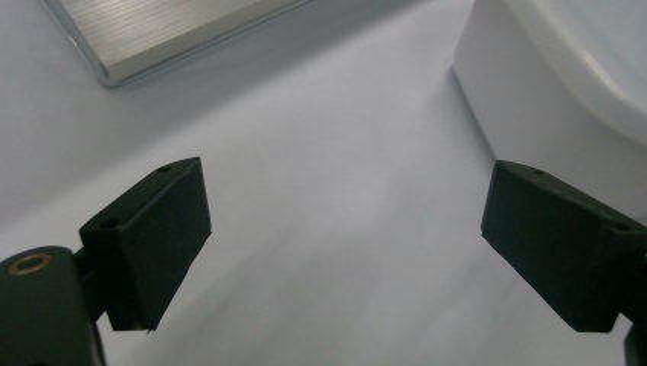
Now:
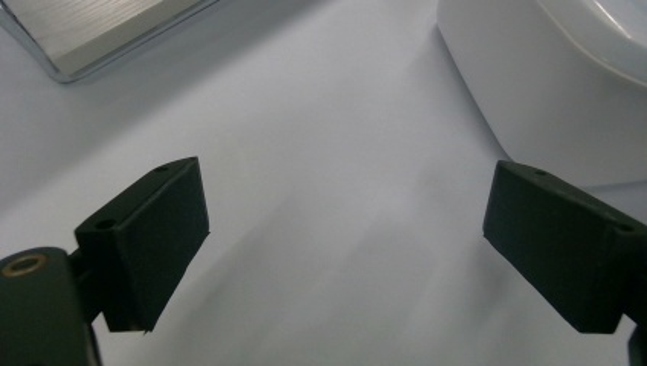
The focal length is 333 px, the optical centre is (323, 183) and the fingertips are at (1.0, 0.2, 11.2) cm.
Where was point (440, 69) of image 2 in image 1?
[453, 106]
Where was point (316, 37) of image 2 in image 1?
[343, 67]
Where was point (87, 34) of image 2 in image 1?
[138, 45]
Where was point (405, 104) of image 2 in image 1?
[419, 134]
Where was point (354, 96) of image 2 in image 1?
[374, 123]
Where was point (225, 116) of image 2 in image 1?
[258, 131]
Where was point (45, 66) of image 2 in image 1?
[97, 71]
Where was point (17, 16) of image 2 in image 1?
[76, 23]
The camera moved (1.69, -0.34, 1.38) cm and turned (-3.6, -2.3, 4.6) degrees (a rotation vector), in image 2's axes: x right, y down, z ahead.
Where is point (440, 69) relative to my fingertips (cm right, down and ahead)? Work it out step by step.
In image 1: (453, 106)
Lens distortion: small
With the camera's turn undone = (453, 106) rotated by (3.6, 2.3, -4.6) degrees = (463, 71)
Shift in x = 463 - 440 = 23 px
Pixels from centre = 463 - 323 = 140 px
Depth = (focal length * move right - pixels from centre * move ahead) / shift = (333 * 1.69 - 140 * 1.38) / 23 = (562.77 - 193.2) / 23 = 369.57 / 23 = 16.1 cm
Right of the camera = (x - centre x) * depth / focal length = (440 - 323) * 16.1 / 333 = 5.7 cm
Down from the camera = (y - centre y) * depth / focal length = (69 - 183) * 16.1 / 333 = -5.5 cm
Offset = (right, down, depth) - fingertips = (5.7, -5.5, 16.1) - (1.0, 0.2, 11.2) = (4.7, -5.7, 4.9) cm
Between the fingers? no
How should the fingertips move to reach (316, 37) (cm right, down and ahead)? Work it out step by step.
In image 1: (343, 67)
Lens distortion: small
With the camera's turn undone = (343, 67) rotated by (3.6, 2.3, -4.6) degrees = (347, 41)
Shift in x = 347 - 316 = 31 px
Pixels from centre = 347 - 323 = 24 px
Depth = (focal length * move right - pixels from centre * move ahead) / shift = (333 * 1.69 - 24 * 1.38) / 31 = (562.77 - 33.12) / 31 = 529.65 / 31 = 17.1 cm
Right of the camera = (x - centre x) * depth / focal length = (316 - 323) * 17.1 / 333 = -0.4 cm
Down from the camera = (y - centre y) * depth / focal length = (37 - 183) * 17.1 / 333 = -7.5 cm
Offset = (right, down, depth) - fingertips = (-0.4, -7.5, 17.1) - (1.0, 0.2, 11.2) = (-1.4, -7.7, 5.9) cm
Between the fingers? no
